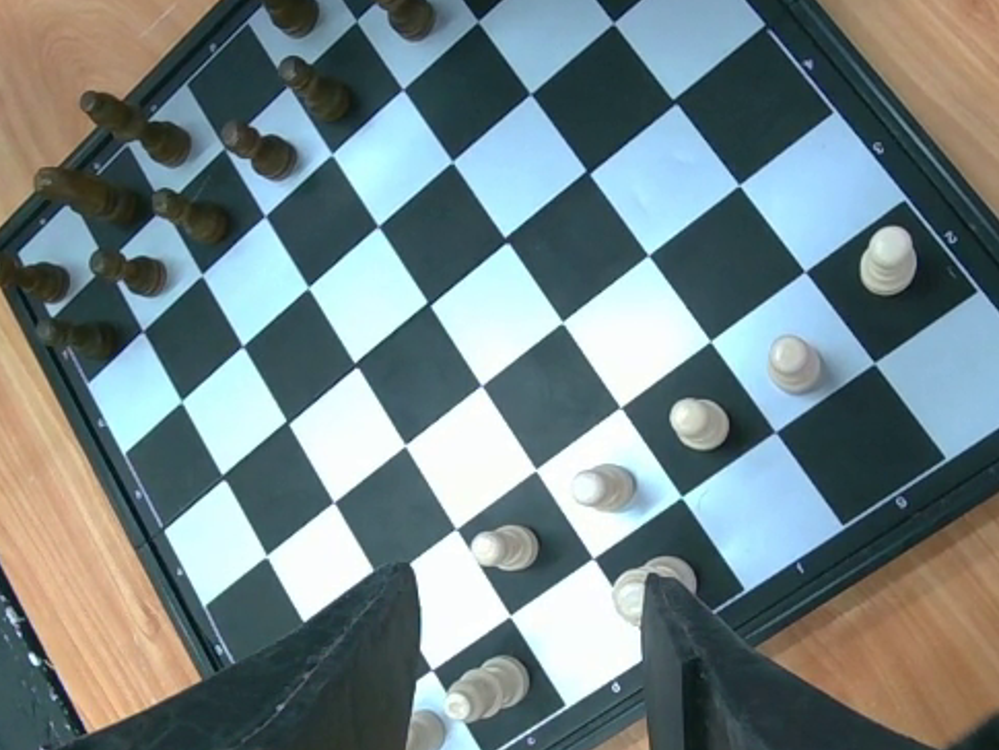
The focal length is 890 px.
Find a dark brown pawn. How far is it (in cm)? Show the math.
Position in the image: (324, 95)
Edges: (286, 57), (343, 114)
Span in pixels = √((343 - 286)² + (114 - 57)²) = 81 px
Real span ≈ 2.7 cm
Distance = focal length × real span / span in pixels = 890 × 2.7 / 81 = 29.7 cm
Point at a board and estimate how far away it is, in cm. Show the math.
Position in the image: (598, 190)
Edges: (135, 545), (876, 79)
Span in pixels = √((876 - 135)² + (545 - 79)²) = 875 px
Real span ≈ 31.5 cm
Distance = focal length × real span / span in pixels = 890 × 31.5 / 875 = 32.0 cm
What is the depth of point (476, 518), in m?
0.30
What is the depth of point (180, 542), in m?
0.35
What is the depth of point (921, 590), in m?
0.28
